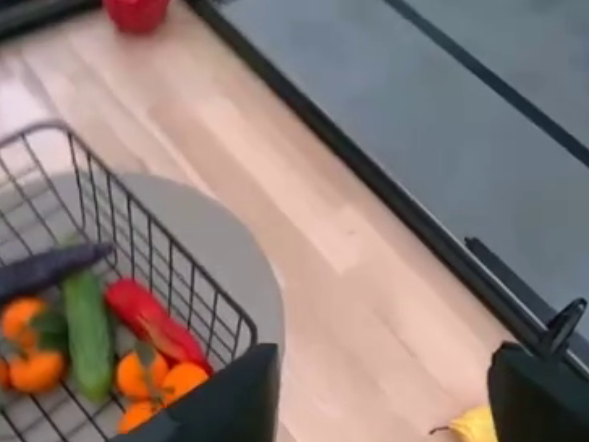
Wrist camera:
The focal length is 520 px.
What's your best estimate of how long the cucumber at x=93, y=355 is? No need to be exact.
12 centimetres

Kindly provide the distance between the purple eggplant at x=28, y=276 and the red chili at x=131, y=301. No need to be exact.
9 centimetres

